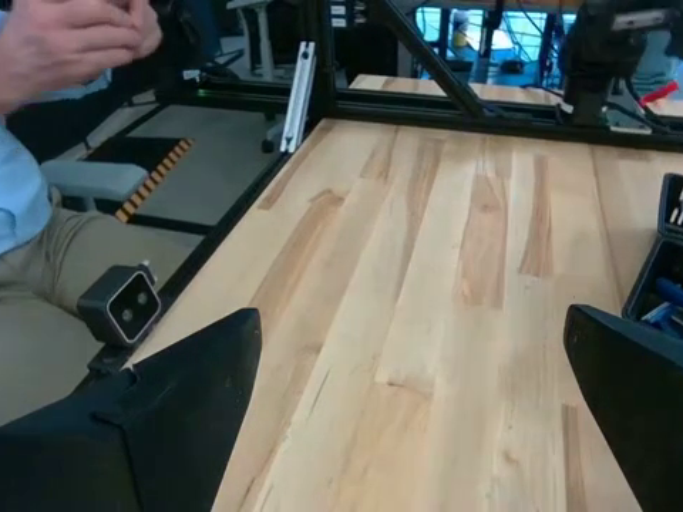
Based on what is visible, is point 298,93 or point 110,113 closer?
point 298,93

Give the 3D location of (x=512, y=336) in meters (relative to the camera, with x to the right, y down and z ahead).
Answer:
(0.136, 0.064, 0.358)

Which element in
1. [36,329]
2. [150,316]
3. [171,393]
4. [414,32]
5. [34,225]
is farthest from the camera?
[34,225]

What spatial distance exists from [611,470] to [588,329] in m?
0.242

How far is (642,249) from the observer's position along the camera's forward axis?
1.392ft

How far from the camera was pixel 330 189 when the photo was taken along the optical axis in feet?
1.768

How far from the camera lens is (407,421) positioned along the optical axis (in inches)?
12.22

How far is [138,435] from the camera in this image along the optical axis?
0.209 ft

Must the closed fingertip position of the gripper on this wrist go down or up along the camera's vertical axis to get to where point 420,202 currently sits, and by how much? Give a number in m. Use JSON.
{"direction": "up", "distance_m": 0.077}

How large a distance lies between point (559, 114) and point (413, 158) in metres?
0.214

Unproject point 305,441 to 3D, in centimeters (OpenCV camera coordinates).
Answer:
(-2.3, 12.1, 30.6)

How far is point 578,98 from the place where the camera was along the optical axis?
0.574 m

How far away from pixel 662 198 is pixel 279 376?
368mm

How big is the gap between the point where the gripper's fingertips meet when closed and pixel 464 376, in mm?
246

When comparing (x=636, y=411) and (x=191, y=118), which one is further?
(x=191, y=118)

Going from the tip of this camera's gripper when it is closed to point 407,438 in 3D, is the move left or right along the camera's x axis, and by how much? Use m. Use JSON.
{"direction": "right", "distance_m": 0.024}

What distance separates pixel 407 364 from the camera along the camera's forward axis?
34.5 centimetres

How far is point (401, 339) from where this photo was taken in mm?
365

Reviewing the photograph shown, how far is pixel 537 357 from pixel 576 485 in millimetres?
96

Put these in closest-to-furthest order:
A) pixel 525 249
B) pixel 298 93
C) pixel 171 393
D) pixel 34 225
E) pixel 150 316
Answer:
pixel 171 393 → pixel 150 316 → pixel 525 249 → pixel 298 93 → pixel 34 225

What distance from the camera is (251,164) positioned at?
7.819ft

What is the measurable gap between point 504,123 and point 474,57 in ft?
8.338

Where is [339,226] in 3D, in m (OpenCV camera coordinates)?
(-0.001, -0.030, 0.484)

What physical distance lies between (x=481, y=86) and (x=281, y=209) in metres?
0.435

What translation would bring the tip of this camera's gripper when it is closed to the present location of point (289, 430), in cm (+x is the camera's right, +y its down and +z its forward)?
(-5.4, 9.8, 20.6)

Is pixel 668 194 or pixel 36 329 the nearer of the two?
pixel 668 194

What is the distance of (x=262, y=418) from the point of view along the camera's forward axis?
32.1 cm
